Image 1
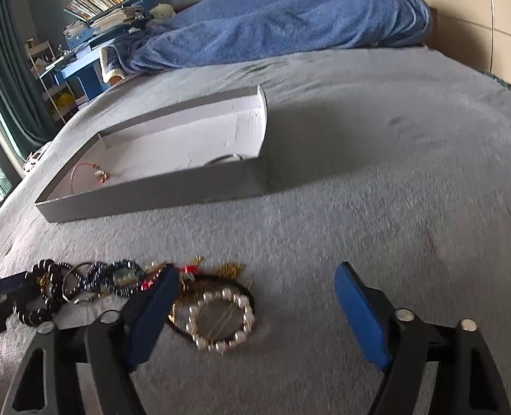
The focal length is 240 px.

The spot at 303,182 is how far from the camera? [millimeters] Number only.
200

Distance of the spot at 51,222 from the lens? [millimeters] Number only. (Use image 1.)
236

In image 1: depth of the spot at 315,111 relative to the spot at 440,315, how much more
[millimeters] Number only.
205

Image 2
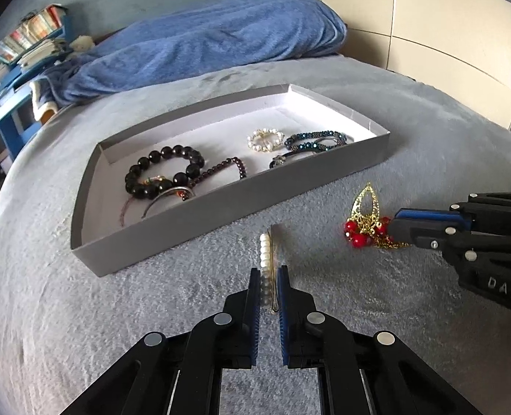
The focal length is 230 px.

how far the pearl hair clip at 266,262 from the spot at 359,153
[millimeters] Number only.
129

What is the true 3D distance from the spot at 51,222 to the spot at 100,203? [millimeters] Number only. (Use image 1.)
120

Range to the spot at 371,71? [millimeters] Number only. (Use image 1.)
424

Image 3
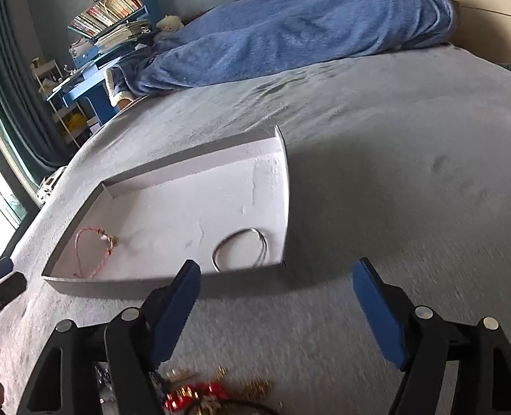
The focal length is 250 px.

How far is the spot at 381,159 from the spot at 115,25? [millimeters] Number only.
1819

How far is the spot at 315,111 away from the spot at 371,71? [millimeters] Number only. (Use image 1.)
268

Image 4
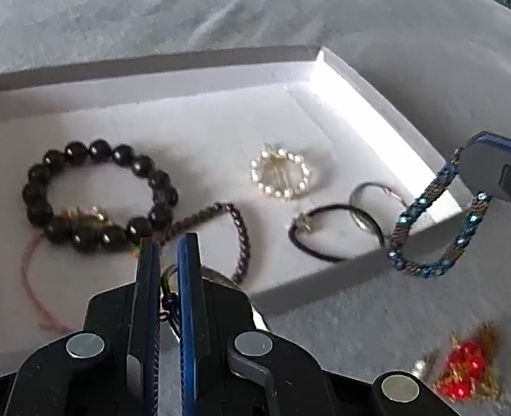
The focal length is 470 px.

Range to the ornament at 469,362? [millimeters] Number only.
230

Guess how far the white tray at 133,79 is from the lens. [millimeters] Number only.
313

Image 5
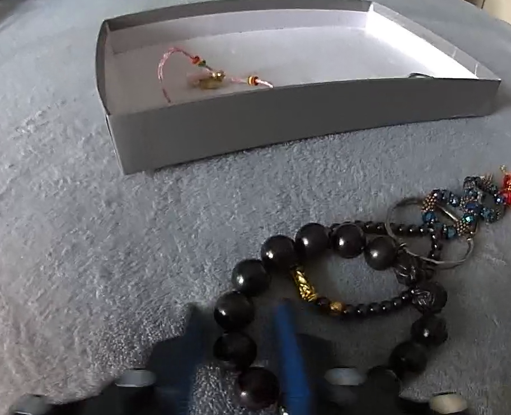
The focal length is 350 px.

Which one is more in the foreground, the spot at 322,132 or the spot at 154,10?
spot at 322,132

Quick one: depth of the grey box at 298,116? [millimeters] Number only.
177

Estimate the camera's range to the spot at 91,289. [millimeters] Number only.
125

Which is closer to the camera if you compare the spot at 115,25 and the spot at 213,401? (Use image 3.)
spot at 213,401

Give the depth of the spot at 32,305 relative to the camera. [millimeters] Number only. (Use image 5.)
117

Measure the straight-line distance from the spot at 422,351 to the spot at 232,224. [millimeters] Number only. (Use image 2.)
156

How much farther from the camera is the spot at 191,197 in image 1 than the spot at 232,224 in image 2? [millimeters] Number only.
33

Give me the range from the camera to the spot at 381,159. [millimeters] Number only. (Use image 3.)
240

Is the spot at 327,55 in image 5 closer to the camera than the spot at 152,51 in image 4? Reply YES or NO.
YES

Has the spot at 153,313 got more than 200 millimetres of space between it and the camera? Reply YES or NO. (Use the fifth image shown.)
NO

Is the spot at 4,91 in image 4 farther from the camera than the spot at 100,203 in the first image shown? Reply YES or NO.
YES

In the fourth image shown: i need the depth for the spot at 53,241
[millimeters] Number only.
226

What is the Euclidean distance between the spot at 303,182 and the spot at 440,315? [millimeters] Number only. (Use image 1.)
146

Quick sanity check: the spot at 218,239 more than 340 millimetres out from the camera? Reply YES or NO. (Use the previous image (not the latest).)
NO

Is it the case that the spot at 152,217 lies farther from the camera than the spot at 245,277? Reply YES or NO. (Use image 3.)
YES

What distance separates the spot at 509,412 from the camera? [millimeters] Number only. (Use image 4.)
224

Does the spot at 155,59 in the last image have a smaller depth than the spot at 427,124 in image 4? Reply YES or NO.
YES

